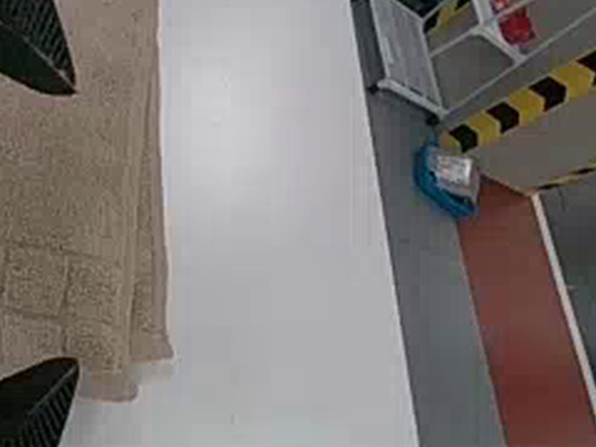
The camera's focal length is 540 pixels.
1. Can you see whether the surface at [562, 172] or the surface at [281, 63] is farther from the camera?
the surface at [562, 172]
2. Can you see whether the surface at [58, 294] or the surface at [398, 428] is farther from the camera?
the surface at [398, 428]
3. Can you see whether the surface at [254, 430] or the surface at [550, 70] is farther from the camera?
the surface at [550, 70]
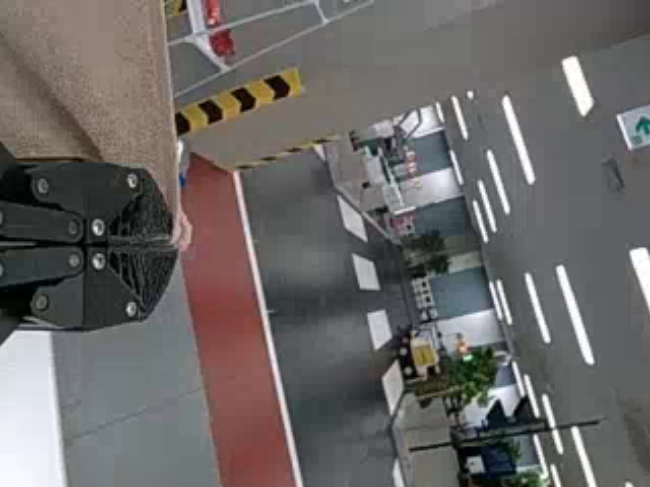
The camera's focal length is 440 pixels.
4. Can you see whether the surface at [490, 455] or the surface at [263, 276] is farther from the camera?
the surface at [490, 455]
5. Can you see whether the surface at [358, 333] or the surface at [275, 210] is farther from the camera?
the surface at [358, 333]
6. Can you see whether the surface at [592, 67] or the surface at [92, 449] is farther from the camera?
the surface at [592, 67]
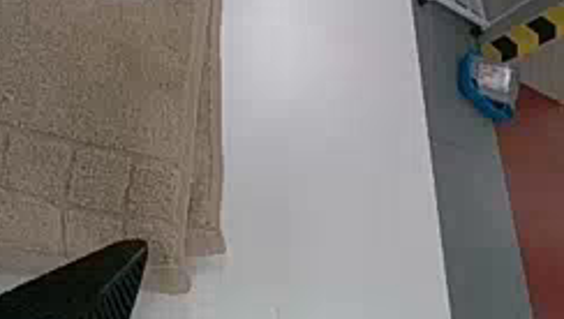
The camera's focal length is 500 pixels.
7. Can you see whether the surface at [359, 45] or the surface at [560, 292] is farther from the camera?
the surface at [560, 292]
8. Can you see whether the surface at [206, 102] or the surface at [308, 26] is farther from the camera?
the surface at [308, 26]
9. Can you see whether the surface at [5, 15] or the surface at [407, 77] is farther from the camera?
the surface at [407, 77]
